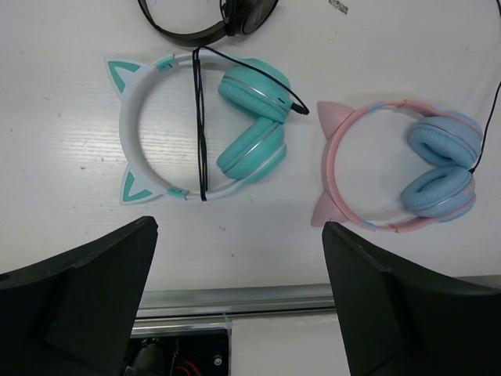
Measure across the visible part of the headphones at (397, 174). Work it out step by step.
True span ~ 18.2 cm
Edges: (395, 231), (401, 101)
Span in pixels = sqrt((401 - 395)**2 + (231 - 101)**2) = 130 px
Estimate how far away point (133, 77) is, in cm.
34.8
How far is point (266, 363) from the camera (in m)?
0.430
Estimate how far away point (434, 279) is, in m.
0.078
